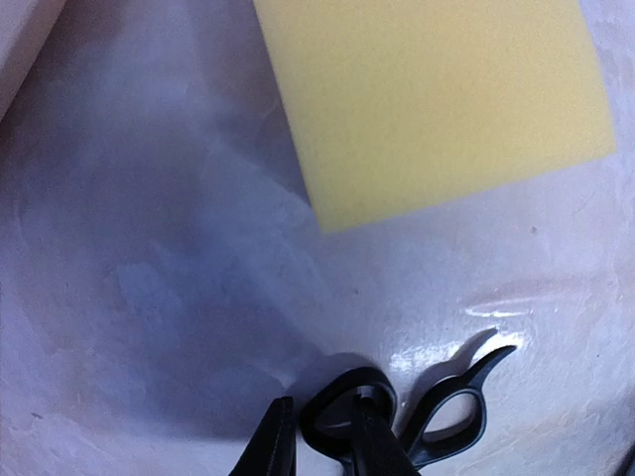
How far do you reckon pixel (x=118, y=332) is from pixel (x=441, y=52)? (in centimeters)

10.5

Estimate, in the real 3D scene, the distance from pixel (x=130, y=305) to pixel (x=507, y=354). (in centimeters)

11.5

Depth to pixel (x=441, y=52), please. (in centimeters)

5.1

What is the distance between the camera and pixel (x=118, y=332)? (in centimeters)

8.8

How far does pixel (x=488, y=299) lie from the point of view of this shot? (in centimeters)

9.3

Compute the norm of the vector from pixel (x=488, y=299) to pixel (x=366, y=110). (in centimeters)

7.0

depth of pixel (x=507, y=354)
(in centimeters)

9.8

